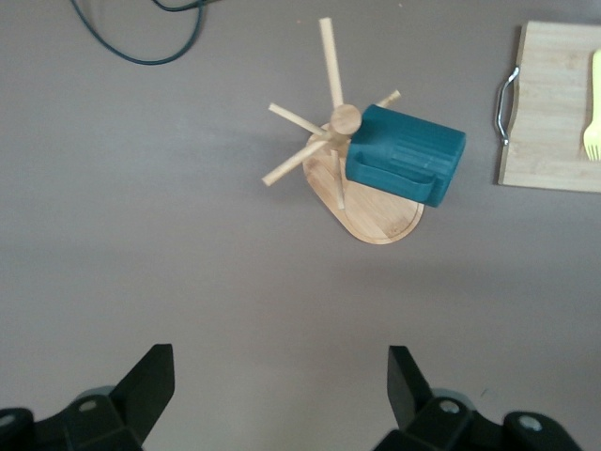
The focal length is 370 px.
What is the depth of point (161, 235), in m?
0.609
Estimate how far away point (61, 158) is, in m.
0.594
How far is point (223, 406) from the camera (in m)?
0.649
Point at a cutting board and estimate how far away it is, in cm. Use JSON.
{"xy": [551, 110], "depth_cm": 54.7}
